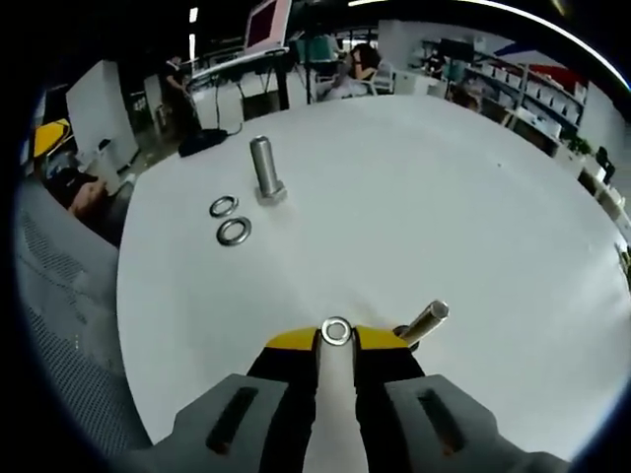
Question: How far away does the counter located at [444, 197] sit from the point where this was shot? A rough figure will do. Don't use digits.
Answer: twenty-one centimetres

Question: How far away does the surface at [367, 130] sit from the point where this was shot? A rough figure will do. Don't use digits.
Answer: thirty-five centimetres

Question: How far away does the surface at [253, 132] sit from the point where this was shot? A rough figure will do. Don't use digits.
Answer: thirty-seven centimetres

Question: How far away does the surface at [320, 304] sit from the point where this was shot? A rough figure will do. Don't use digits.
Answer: fourteen centimetres

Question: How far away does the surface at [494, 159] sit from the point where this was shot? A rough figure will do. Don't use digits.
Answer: thirty-one centimetres

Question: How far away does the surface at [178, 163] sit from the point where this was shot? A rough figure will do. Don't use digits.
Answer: thirty-two centimetres

